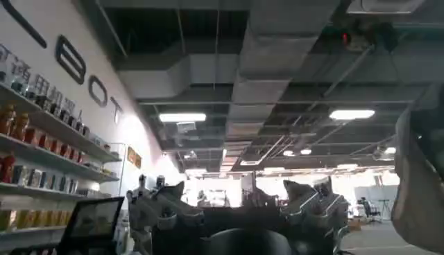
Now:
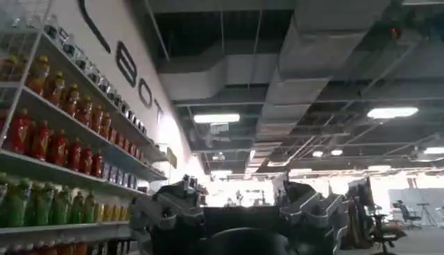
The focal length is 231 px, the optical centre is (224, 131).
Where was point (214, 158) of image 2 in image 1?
[185, 157]
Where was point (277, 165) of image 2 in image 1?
[249, 164]
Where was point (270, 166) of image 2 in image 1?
[244, 165]
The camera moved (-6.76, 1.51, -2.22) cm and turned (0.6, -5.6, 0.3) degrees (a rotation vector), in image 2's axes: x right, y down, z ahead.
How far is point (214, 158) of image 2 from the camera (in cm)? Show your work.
In image 1: (185, 157)
Lens distortion: small
Without the rotation = (185, 157) rotated by (-0.6, 5.6, -0.3) degrees = (208, 159)
Parallax in x = 208 - 214 = -6 px, too small to triangulate
Depth ~ 216.6 cm
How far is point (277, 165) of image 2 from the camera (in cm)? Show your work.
In image 1: (249, 164)
Lens distortion: small
Without the rotation = (249, 164) rotated by (-0.6, 5.6, -0.3) degrees = (272, 167)
Parallax in x = 272 - 277 = -5 px, too small to triangulate
Depth ~ 218.3 cm
